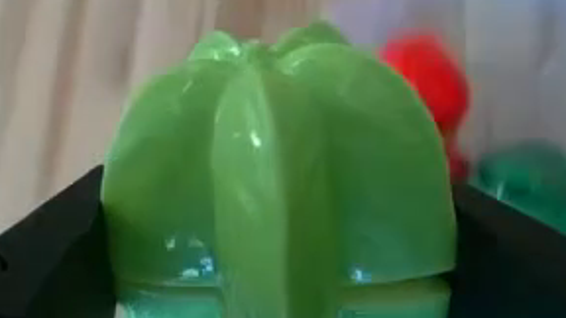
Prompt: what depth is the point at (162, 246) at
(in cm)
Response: About 8.6 cm.

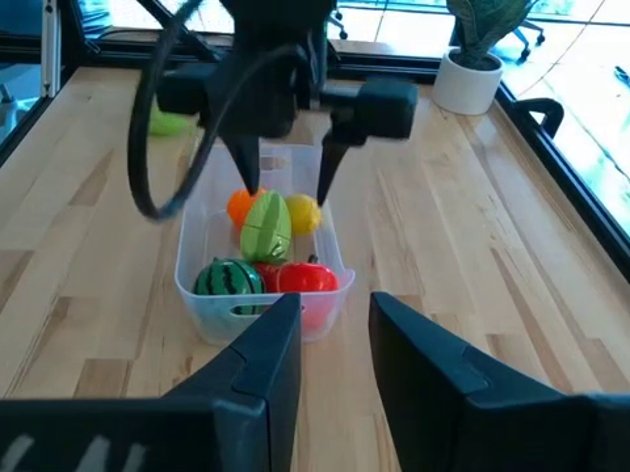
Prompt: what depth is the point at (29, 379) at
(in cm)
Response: About 31.9 cm.

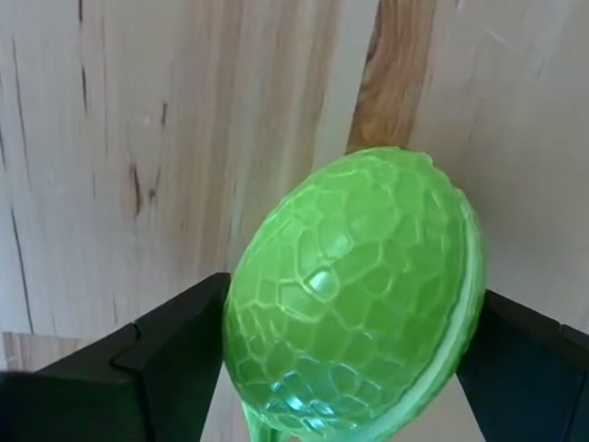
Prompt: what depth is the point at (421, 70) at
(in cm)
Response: About 9.4 cm.

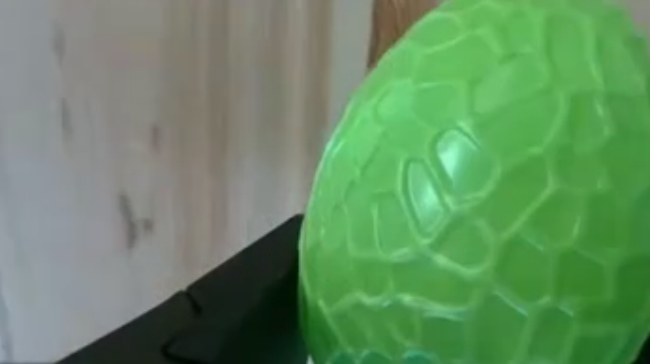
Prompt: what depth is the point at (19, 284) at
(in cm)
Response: About 15.1 cm.

